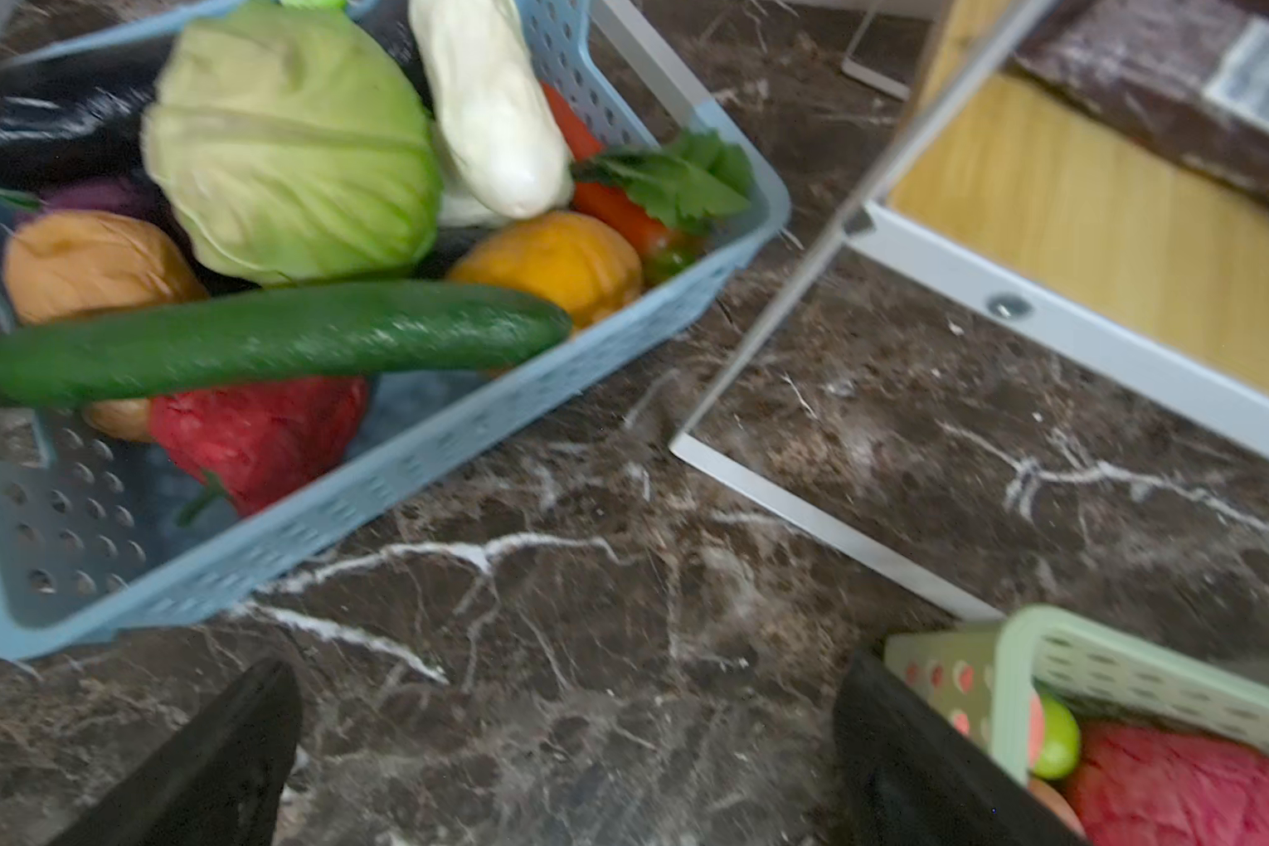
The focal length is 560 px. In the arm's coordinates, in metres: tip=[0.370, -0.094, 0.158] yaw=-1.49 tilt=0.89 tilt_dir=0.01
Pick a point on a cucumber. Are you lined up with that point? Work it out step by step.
Cucumber: pixel (273, 339)
Going straight down, the gripper lands at: (523, 669)
Error right in the picture: about -0.084 m
Error up in the picture: about 0.091 m
Picture right, in the arm's axes = (cos(yaw), sin(yaw)) = (cos(-1.49), sin(-1.49)) = (0.081, -0.997)
Picture up, in the arm's axes = (-sin(yaw), cos(yaw)) = (0.997, 0.081)
Move = error right * picture right + error up * picture up = -0.084 * (0.081, -0.997) + 0.091 * (0.997, 0.081) = (0.084, 0.091) m
Target = tip + move = (0.370, -0.094) + (0.084, 0.091) = (0.454, -0.003) m
Length of the move = sqrt(0.084^2 + 0.091^2) = 0.124 m
Lined up (within 0.02 m)? 0.124 >= 0.02, so no
